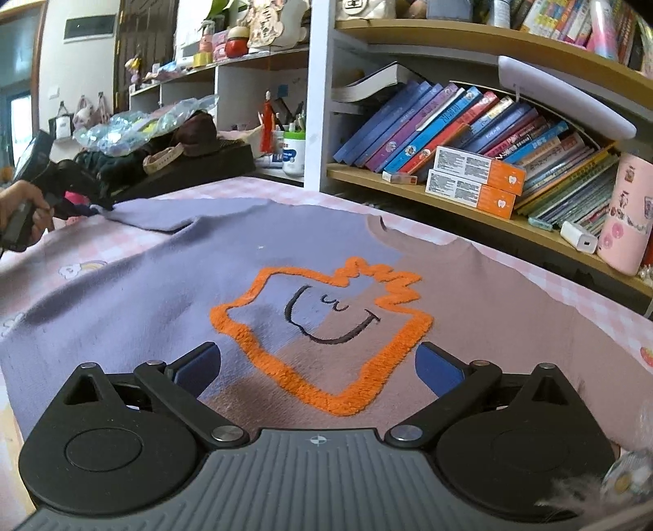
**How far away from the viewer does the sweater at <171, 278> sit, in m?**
0.254 m

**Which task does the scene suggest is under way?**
It looks like a piece of clothing laid flat on a table is about to be folded or handled.

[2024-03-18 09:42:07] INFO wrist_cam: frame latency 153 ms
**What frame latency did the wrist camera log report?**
The log reported a frame latency of 153 ms.

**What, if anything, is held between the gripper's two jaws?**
Nothing, they are open and empty

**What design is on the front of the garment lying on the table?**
It has a fuzzy orange outline with a simple smiling face drawn inside in dark lines.

